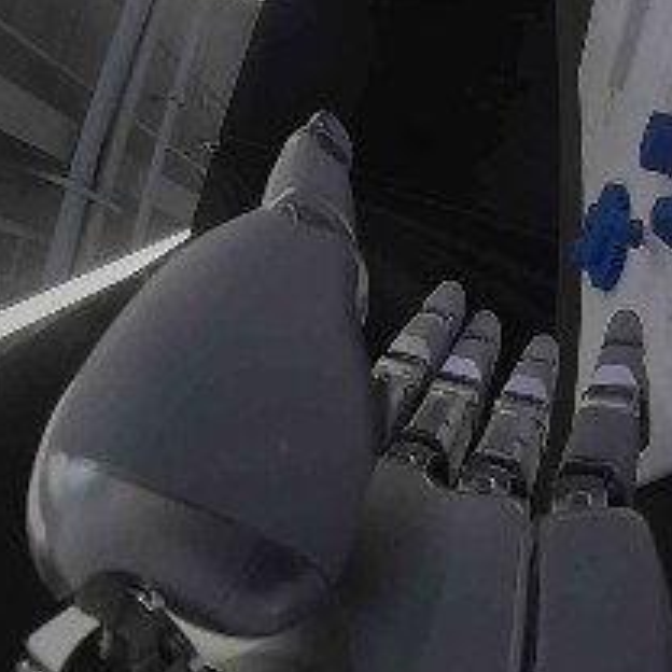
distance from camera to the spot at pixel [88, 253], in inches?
85.8 in
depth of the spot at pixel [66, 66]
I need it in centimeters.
190.4 cm
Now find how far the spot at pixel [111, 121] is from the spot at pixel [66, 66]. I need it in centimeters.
37.2 cm
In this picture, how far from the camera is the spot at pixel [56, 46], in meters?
1.819 m
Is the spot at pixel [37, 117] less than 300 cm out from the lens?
yep
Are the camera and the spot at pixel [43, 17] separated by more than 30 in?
yep
